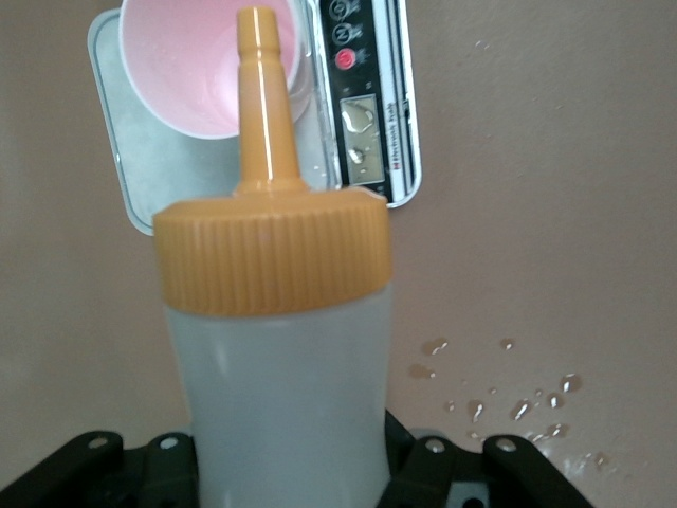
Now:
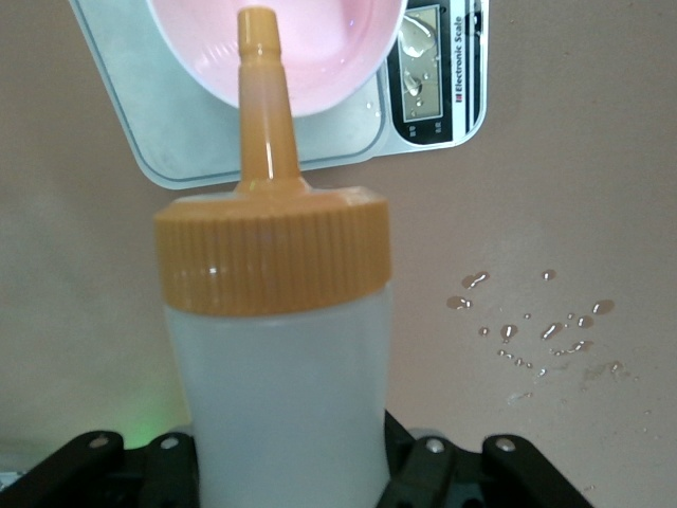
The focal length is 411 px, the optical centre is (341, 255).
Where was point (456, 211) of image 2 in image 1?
[409, 274]
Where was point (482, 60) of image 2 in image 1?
[414, 137]
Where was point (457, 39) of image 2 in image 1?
[390, 120]
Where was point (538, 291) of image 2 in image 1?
[500, 362]
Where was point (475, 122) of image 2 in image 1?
[412, 186]
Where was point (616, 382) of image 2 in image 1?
[606, 482]
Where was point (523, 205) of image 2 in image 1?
[471, 270]
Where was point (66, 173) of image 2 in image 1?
[74, 229]
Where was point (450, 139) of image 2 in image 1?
[391, 200]
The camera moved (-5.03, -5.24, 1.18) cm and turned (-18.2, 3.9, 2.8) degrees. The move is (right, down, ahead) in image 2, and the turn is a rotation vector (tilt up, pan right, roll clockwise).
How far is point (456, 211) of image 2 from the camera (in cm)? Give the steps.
Same point in image 1: (409, 274)
Lens distortion: small
Corrected for the turn = (409, 274) rotated by (18.2, -3.9, -2.8) degrees = (380, 138)
Shift in x = 380 - 456 = -76 px
Pixels from centre = 380 - 341 = 39 px
Depth = (focal length * move right - pixels from centre * move ahead) / shift = (411 * (-5.03) - 39 * 1.18) / (-76) = (-2067.33 - 46.02) / (-76) = -2113.35 / (-76) = 27.8 cm
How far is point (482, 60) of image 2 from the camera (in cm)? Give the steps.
Same point in image 1: (414, 137)
Lens distortion: small
Corrected for the turn = (414, 137) rotated by (18.2, -3.9, -2.8) degrees = (384, -26)
Shift in x = 384 - 482 = -98 px
Pixels from centre = 384 - 341 = 43 px
Depth = (focal length * move right - pixels from centre * move ahead) / shift = (411 * (-5.03) - 43 * 1.18) / (-98) = (-2067.33 - 50.74) / (-98) = -2118.07 / (-98) = 21.6 cm
